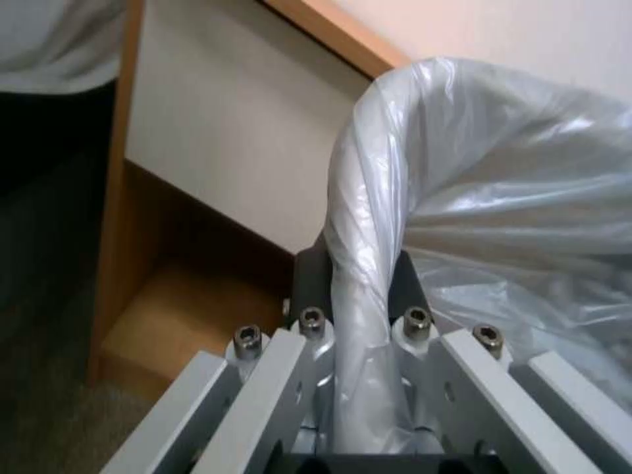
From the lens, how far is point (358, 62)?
232 millimetres

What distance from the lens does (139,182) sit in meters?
0.341

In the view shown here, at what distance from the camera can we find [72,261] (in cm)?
51.7

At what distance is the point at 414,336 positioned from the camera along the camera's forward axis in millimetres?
96

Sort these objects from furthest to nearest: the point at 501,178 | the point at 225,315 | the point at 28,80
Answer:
the point at 225,315, the point at 28,80, the point at 501,178

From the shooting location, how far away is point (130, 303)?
448mm

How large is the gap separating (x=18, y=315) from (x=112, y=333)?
5.76 inches

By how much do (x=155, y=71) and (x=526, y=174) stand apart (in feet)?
0.875

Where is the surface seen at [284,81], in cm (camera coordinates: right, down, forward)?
(-2.6, -9.2, 25.8)

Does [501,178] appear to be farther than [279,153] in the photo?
No

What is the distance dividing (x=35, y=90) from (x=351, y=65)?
249 millimetres

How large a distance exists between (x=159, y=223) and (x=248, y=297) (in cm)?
17.9

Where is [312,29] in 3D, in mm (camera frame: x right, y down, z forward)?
(-3, -108, 226)

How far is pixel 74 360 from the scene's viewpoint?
0.436 meters

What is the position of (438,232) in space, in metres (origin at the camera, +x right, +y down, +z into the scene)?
(0.062, -0.001, 0.166)

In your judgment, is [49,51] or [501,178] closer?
[501,178]

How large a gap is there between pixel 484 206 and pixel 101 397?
48.9cm

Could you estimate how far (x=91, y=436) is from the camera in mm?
397

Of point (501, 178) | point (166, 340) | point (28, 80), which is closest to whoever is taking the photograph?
point (501, 178)

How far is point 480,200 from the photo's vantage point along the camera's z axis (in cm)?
15.3

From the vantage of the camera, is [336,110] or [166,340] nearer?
[336,110]

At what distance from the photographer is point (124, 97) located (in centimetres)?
27.1

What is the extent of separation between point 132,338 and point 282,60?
1.137 ft
